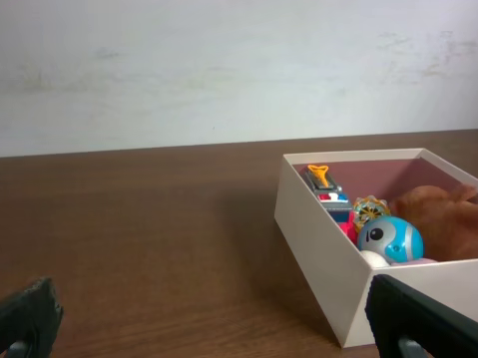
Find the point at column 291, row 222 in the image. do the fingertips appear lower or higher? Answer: Lower.
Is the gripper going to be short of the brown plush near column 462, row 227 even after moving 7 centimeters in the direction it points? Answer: Yes.
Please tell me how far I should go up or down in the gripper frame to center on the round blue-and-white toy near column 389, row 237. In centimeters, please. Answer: 10.7 centimeters down.
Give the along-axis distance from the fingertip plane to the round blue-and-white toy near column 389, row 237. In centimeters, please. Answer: 17.2 centimeters.
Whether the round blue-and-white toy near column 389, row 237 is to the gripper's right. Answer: Yes.
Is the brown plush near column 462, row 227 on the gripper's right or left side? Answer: Right.
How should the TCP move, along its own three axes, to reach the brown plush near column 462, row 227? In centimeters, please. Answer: 22.7 centimeters right; 9.9 centimeters down; 17.6 centimeters forward.
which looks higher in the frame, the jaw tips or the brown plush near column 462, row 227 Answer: The brown plush near column 462, row 227.
